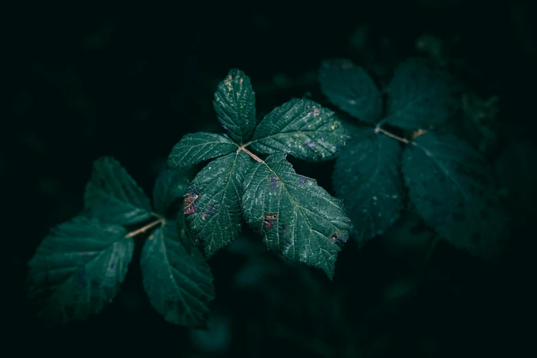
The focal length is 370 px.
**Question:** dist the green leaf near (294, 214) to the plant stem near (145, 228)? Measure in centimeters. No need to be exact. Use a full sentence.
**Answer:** The vector from the green leaf near (294, 214) to the plant stem near (145, 228) has a length of 10 cm.

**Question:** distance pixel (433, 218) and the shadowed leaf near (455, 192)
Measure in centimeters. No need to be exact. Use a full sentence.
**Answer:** Measured in 3D, the distance from pixel (433, 218) to the shadowed leaf near (455, 192) is 2 cm.

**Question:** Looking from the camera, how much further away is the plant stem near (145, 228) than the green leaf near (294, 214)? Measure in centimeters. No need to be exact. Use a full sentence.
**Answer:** Compared with the green leaf near (294, 214), the plant stem near (145, 228) is farther from the lens by 6 cm.

